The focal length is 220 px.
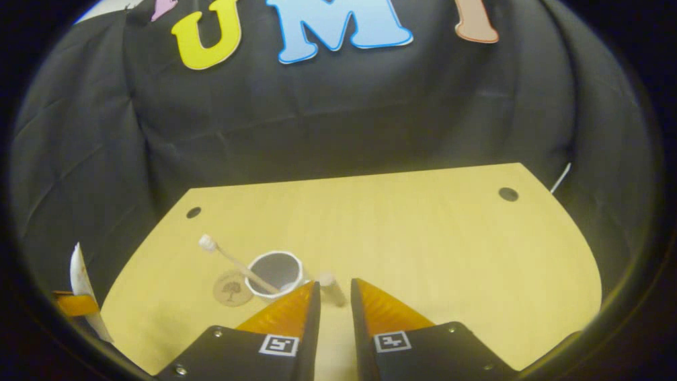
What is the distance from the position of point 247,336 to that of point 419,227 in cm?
40.0

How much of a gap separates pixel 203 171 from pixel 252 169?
11.35 inches

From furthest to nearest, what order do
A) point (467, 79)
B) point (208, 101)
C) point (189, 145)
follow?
point (189, 145) → point (208, 101) → point (467, 79)

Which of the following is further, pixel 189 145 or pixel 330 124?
pixel 189 145

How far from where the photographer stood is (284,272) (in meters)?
0.305

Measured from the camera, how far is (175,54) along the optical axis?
19.10 inches

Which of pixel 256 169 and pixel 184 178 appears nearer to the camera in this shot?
pixel 256 169

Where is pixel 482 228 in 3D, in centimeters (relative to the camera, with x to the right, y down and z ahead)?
(29.2, 9.0, 36.3)

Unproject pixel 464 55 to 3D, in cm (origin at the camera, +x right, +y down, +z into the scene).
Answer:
(34.5, -40.3, 39.5)

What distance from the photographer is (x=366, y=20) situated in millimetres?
380

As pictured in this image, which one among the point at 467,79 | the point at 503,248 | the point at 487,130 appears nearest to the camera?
the point at 503,248

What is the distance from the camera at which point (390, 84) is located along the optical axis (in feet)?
1.623

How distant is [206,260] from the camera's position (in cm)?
39.1

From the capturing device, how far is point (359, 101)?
543mm

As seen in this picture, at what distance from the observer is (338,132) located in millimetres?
615

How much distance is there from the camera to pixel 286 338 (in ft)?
0.240

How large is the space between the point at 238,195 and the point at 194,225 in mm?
173

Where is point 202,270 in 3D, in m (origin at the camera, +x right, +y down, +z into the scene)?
(-0.290, 0.200, 0.367)

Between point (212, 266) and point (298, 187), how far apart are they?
336 millimetres

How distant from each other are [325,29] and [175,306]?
816 mm

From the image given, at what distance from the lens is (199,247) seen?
0.427 m

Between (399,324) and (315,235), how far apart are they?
36.5cm

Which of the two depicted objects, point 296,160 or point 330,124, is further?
point 296,160
